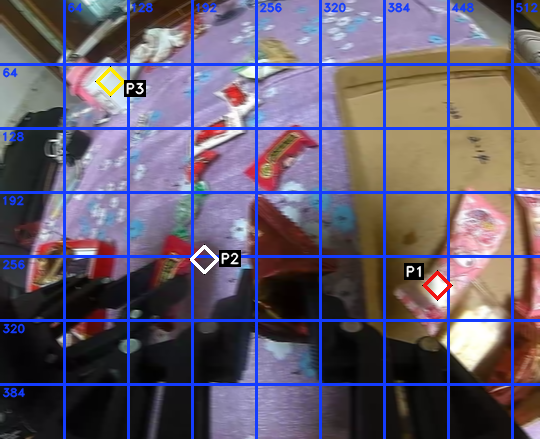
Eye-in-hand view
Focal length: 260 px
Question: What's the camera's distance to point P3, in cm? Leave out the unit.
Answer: 38.7

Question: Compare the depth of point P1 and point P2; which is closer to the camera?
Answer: point P1

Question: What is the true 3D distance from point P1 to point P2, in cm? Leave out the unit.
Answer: 18.9

